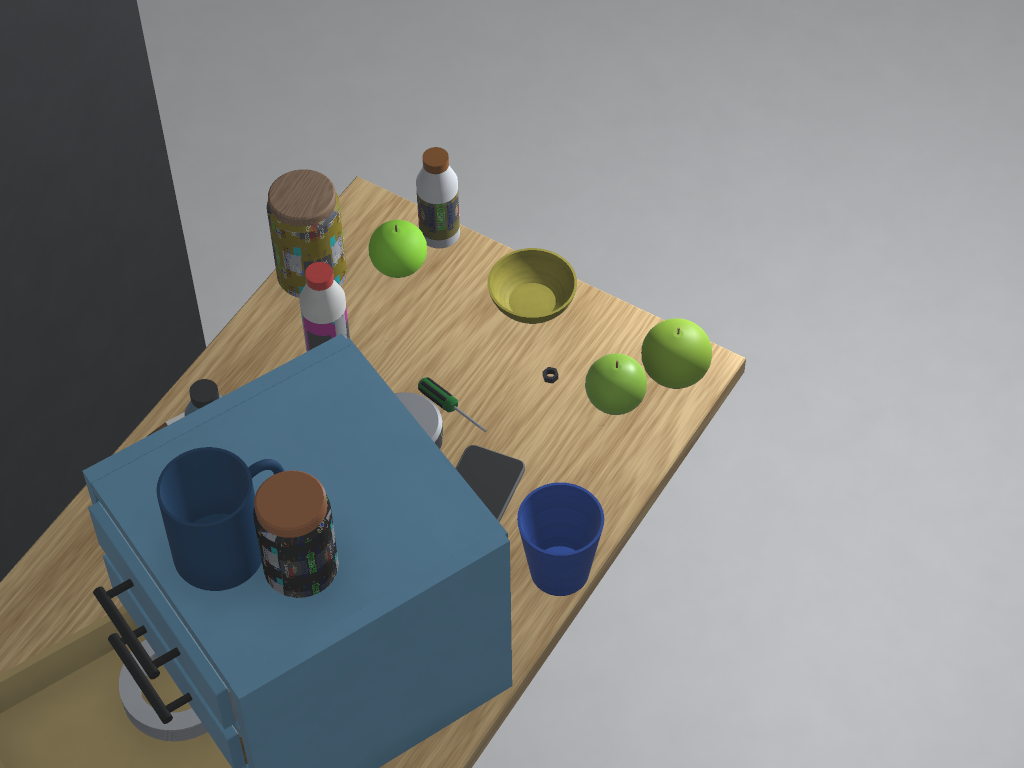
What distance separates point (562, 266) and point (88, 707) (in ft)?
2.436

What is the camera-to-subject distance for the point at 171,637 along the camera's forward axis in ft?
6.491

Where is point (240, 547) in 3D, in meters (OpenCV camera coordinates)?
(-0.241, 0.145, 1.920)

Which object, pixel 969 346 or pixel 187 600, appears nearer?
pixel 187 600

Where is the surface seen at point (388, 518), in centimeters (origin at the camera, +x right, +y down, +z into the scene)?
(-11.4, 12.4, 200.4)

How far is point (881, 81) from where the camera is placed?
12.557 feet

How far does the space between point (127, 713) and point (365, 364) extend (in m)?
0.426

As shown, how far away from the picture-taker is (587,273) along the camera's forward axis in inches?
140.65

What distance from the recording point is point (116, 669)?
7.226ft

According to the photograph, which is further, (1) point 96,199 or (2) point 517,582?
(1) point 96,199

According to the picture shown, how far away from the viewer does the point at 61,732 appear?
2.161 metres

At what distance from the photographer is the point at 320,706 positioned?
6.537ft

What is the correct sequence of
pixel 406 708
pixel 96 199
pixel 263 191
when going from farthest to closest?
pixel 263 191
pixel 96 199
pixel 406 708

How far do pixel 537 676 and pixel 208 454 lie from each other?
1.291 m

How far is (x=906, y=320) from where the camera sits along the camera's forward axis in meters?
3.509

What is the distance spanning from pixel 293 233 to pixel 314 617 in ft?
1.991

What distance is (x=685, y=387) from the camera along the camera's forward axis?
241.3 cm
